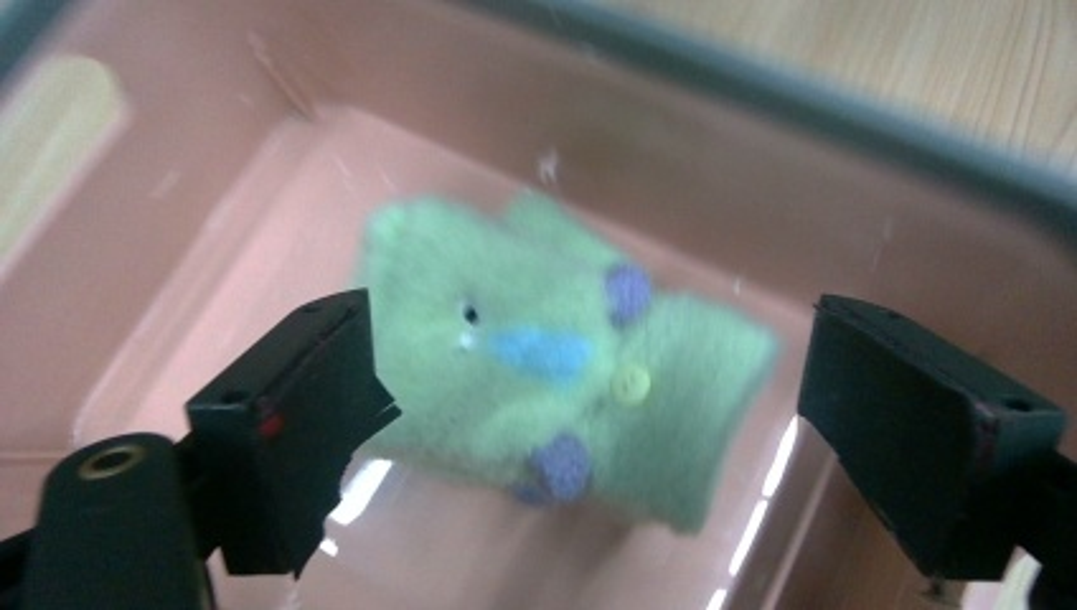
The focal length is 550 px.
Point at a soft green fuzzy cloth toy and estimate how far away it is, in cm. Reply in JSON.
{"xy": [572, 379], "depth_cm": 13.9}
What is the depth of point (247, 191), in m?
0.22
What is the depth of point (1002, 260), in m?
0.11
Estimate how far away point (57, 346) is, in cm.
18.4
